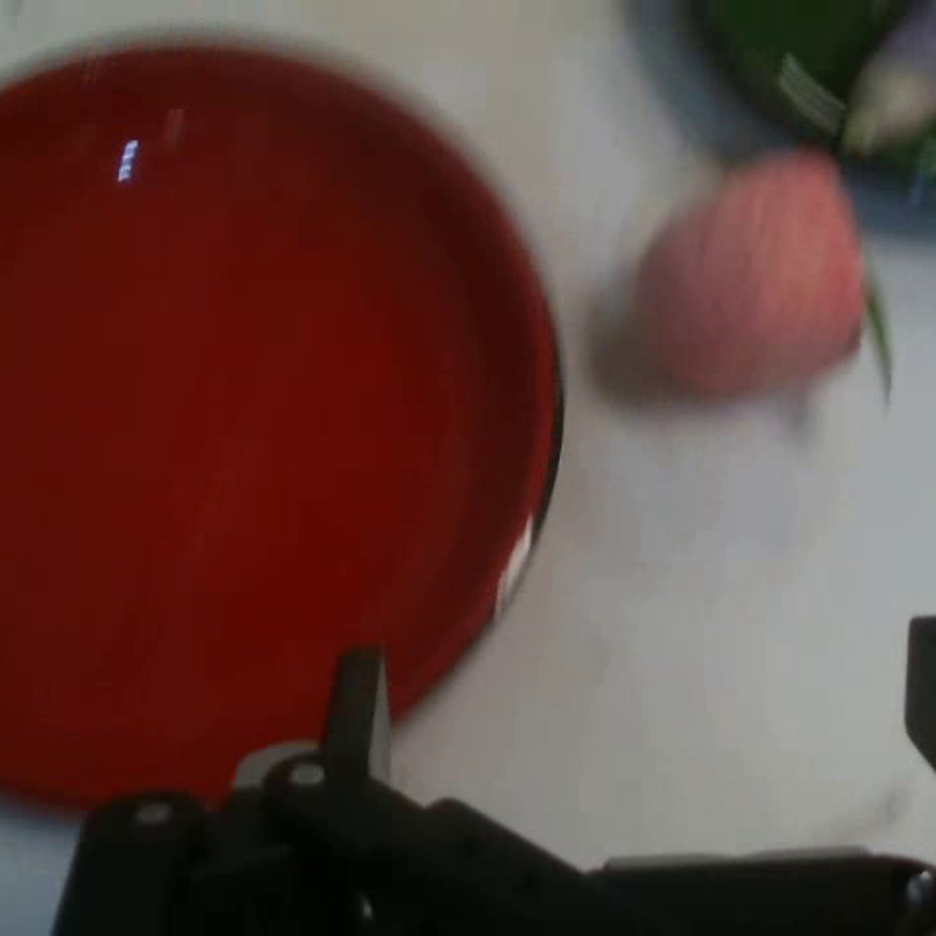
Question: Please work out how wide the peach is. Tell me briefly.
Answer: Probably around 3 inches.

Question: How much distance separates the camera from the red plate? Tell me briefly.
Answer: The depth is 15 inches.

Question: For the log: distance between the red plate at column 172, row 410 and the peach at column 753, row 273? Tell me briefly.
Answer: approx 7 inches

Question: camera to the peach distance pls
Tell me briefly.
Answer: Its depth is about 14 inches.

